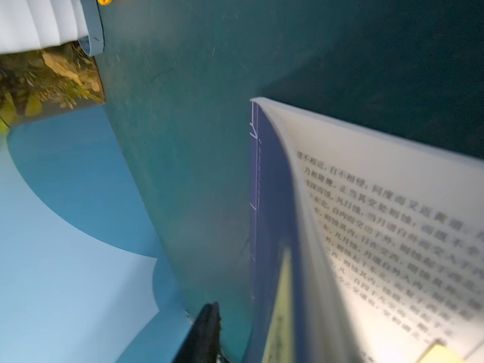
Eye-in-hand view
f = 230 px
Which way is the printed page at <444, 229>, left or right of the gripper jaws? right
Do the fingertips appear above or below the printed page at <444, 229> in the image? below
